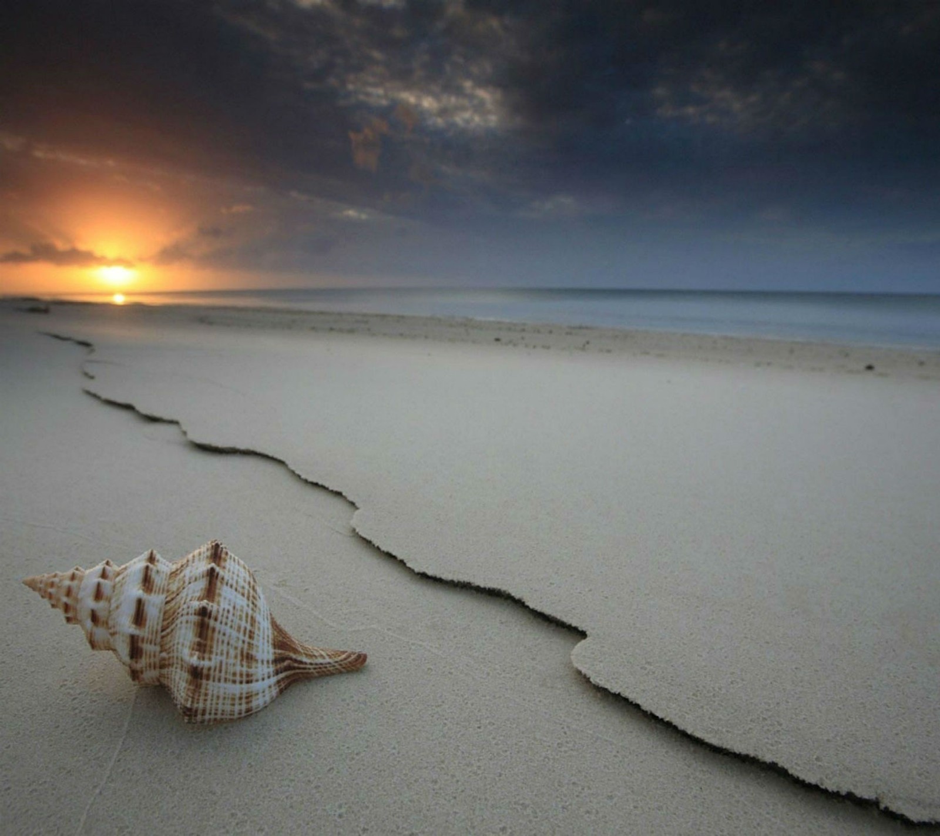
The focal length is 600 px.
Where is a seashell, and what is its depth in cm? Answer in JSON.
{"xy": [190, 630], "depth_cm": 19.3}
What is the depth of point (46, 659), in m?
0.226
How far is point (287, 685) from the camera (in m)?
0.216
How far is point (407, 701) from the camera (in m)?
0.217
